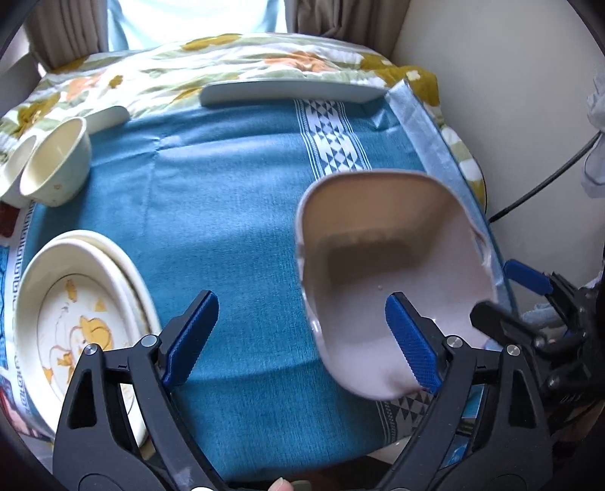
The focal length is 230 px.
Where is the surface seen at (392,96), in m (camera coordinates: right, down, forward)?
(0.139, -0.215, 0.292)

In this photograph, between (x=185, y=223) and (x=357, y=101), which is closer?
(x=185, y=223)

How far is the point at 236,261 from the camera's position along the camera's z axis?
0.562 feet

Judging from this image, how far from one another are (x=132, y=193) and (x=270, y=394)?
0.708ft

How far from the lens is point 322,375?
141mm

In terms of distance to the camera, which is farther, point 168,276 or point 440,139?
point 440,139

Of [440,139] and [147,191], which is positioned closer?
[147,191]

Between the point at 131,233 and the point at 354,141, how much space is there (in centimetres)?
26.3

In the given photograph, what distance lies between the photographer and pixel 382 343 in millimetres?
154

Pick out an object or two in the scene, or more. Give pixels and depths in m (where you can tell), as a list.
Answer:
- black cable (545,185)
- long white tray (291,91): 0.276 m
- wall (511,94)
- blue tablecloth (227,196): 0.197 m

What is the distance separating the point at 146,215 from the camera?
0.571 ft

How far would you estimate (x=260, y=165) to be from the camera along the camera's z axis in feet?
0.72

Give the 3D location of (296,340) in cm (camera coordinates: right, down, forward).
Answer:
(-0.4, 7.4, 15.0)

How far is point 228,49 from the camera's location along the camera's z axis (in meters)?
0.68

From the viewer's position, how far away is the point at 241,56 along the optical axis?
0.67 meters

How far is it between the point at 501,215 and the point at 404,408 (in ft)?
2.65

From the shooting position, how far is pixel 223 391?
0.12m

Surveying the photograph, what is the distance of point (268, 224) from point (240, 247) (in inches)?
1.19
